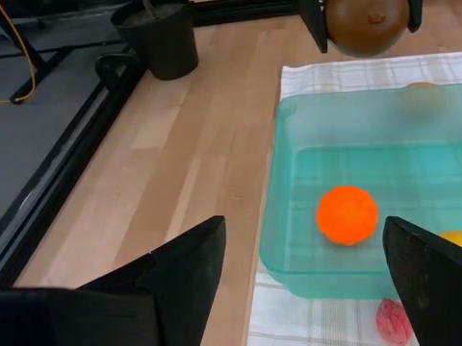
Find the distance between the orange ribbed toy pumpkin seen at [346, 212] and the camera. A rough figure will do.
26 cm

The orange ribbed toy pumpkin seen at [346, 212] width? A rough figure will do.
5 cm

